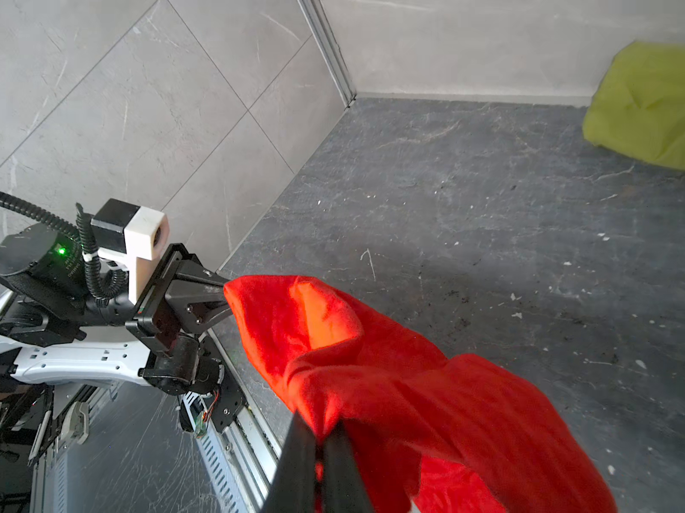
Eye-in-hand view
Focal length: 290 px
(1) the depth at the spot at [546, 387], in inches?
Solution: Roughly 13.7 in
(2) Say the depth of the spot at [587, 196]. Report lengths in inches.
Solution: Roughly 17.0 in
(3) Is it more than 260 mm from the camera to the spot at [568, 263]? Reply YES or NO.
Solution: YES
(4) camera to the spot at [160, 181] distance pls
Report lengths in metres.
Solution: Roughly 0.641 m
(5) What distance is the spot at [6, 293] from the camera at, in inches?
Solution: Roughly 9.7 in
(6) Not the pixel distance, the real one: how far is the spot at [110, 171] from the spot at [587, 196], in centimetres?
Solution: Roughly 84.9 cm
